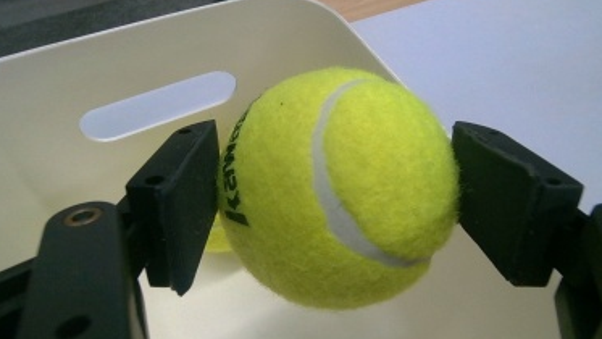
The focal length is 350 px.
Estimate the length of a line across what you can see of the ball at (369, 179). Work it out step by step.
Real span ≈ 6.7 cm
Opposite edges: (224, 220), (452, 156)
Span in the image = √((452 - 224)² + (220 - 156)²) = 237 px
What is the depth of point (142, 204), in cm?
7.5
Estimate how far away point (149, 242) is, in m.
0.079
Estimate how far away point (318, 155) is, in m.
0.084
